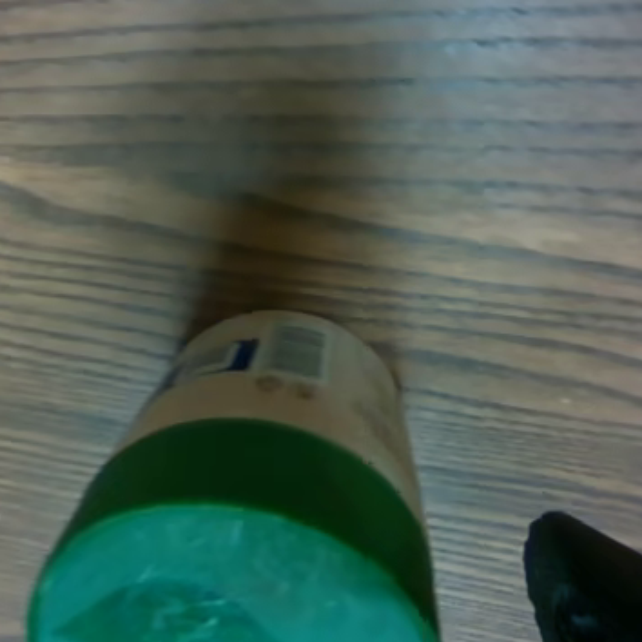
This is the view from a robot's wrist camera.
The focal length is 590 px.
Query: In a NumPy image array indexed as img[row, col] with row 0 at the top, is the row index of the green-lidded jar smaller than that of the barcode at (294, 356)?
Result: No.
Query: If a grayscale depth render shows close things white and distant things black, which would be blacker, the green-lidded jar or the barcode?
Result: The barcode.
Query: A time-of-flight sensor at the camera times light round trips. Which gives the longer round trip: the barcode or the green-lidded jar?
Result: The barcode.
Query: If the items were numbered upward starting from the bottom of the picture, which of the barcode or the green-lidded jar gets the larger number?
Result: The barcode.
